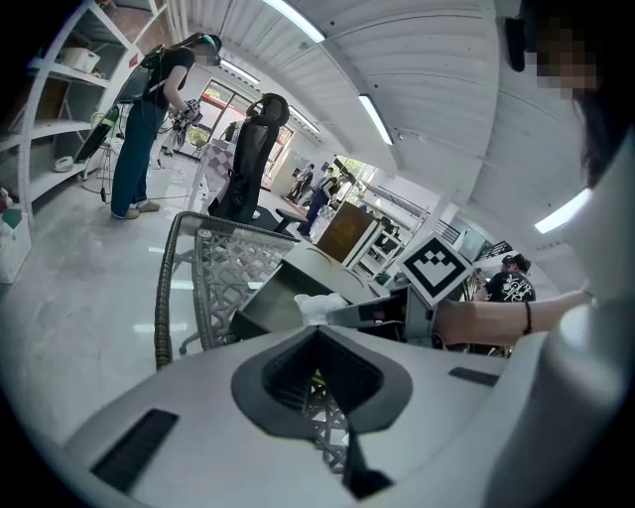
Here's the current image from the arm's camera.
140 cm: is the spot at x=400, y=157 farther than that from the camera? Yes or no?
yes
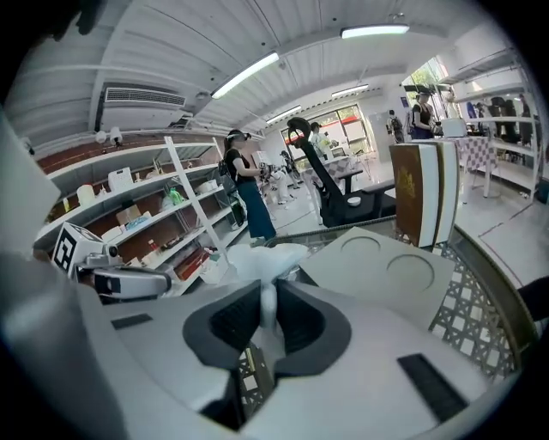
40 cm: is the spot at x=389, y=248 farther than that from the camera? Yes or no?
no
